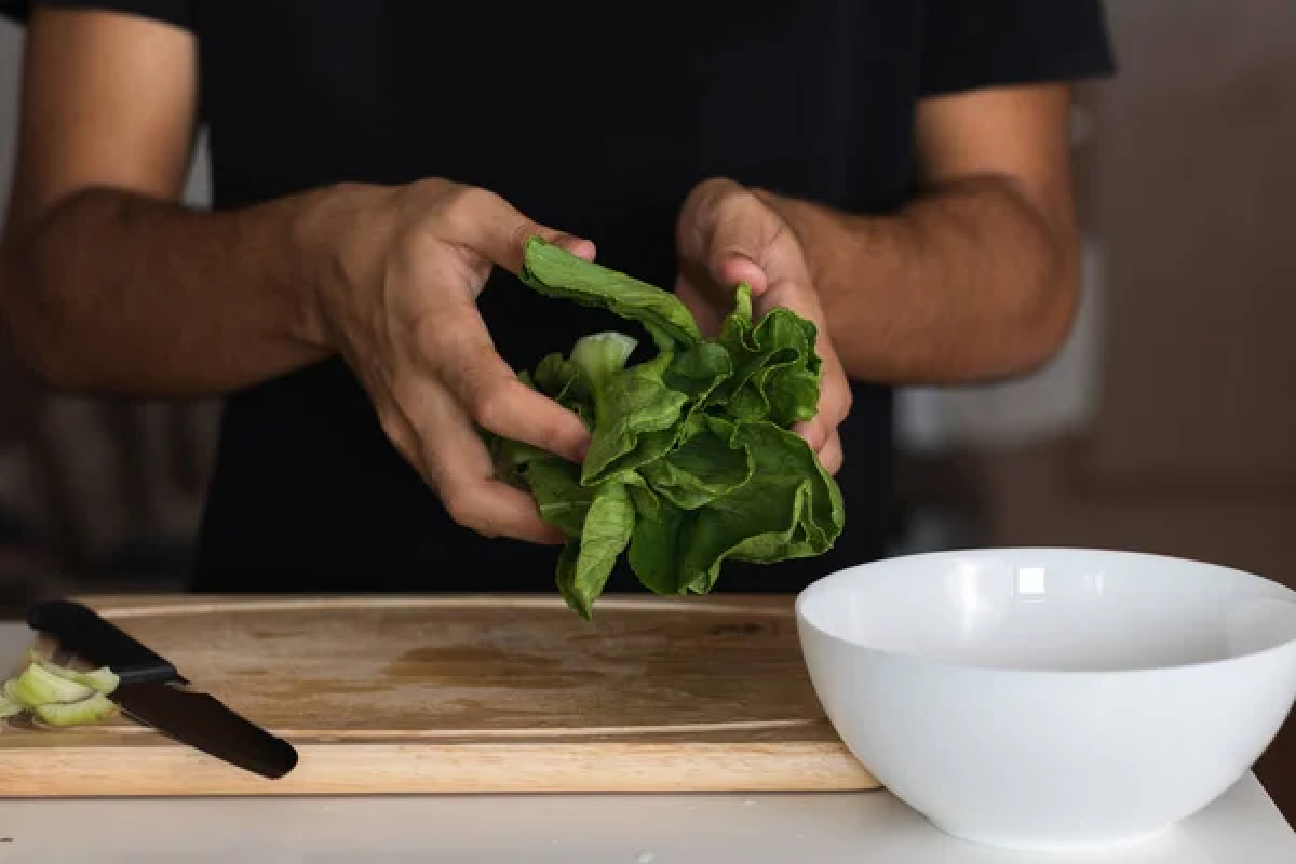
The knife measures 0.03 m across.
